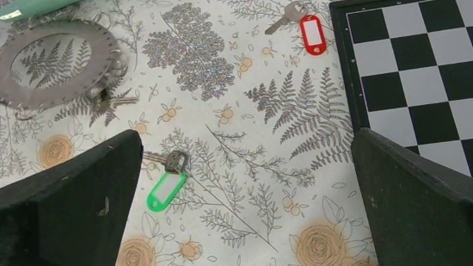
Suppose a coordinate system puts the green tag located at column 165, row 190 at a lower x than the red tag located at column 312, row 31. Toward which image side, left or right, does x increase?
Right
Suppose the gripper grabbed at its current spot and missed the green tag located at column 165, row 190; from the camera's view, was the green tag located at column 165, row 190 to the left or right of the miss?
Left
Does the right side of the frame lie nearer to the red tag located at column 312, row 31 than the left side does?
Yes
